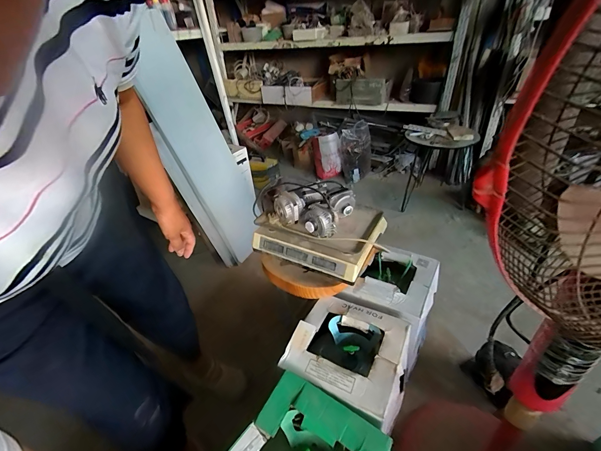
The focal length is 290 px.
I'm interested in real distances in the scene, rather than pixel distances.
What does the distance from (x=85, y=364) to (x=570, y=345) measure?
0.70 metres

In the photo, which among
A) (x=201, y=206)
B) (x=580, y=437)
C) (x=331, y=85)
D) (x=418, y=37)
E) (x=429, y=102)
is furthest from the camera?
(x=331, y=85)

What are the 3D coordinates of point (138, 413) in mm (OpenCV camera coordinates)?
(-294, 340, 523)

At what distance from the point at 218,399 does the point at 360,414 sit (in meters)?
0.58

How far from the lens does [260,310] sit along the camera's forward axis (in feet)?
4.86

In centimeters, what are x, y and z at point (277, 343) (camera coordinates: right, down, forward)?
(-11.3, 57.7, 140.7)

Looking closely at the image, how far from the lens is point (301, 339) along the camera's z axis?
0.69 m

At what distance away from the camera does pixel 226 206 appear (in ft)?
4.90

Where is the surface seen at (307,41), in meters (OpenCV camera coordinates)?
(0.051, -1.310, 2.054)

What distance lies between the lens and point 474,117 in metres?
2.07

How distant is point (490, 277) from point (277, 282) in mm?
1068

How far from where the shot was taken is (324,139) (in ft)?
6.81

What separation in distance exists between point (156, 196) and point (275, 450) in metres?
0.56

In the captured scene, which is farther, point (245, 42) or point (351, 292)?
point (245, 42)

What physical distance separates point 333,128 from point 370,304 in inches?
88.38

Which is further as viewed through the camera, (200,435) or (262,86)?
(262,86)

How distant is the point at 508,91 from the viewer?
1732 mm

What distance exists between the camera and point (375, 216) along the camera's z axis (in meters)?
0.86

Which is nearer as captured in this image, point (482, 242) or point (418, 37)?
point (482, 242)

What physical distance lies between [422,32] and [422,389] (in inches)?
75.60

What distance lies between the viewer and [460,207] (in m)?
1.80

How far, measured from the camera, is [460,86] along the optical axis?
2038 millimetres

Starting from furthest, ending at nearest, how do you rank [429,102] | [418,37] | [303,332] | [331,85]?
[331,85], [429,102], [418,37], [303,332]
